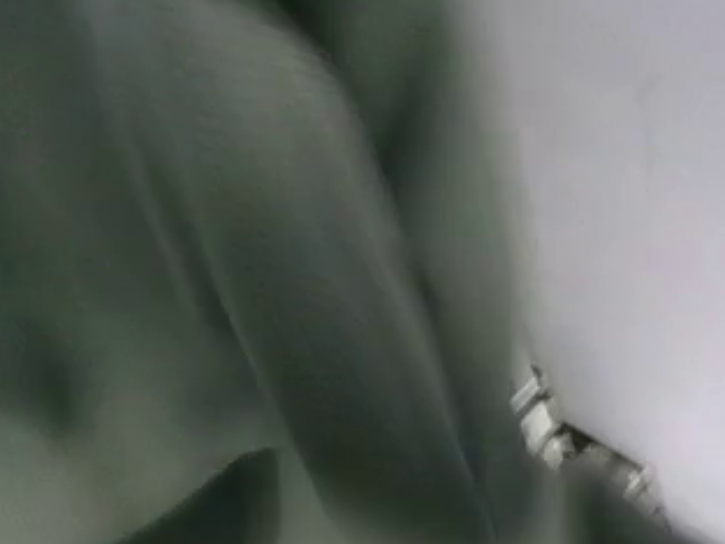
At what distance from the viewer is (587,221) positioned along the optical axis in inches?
10.80

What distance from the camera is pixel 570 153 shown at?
0.26 metres

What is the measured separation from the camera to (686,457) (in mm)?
347

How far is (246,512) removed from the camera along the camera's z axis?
11.6cm

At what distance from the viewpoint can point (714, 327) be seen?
266 millimetres

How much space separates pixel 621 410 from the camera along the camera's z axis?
36.1 centimetres

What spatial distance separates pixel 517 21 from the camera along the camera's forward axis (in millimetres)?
230

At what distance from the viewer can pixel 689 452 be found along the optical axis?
34.4cm

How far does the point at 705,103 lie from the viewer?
0.666ft
